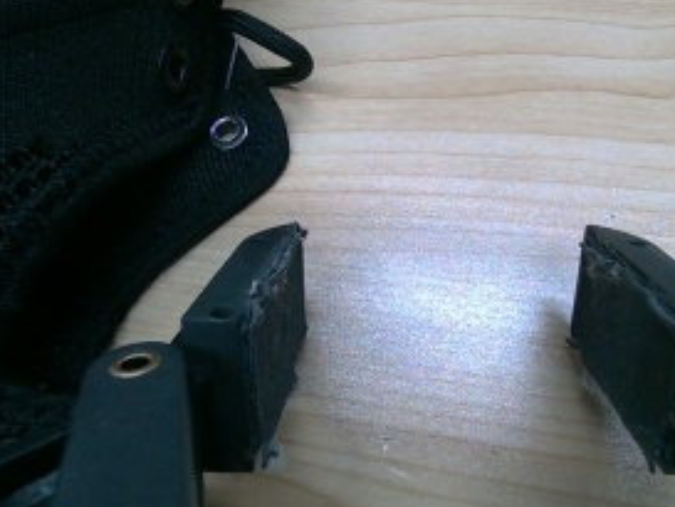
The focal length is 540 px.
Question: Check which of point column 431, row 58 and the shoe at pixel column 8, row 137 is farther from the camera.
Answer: point column 431, row 58

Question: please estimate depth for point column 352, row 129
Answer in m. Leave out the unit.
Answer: 0.137

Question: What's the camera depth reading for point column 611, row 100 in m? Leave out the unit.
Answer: 0.133

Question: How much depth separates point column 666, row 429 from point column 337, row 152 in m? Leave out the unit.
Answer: 0.068

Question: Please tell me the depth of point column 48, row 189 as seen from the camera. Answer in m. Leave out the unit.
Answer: 0.092

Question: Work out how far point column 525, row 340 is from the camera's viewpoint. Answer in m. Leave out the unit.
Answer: 0.108

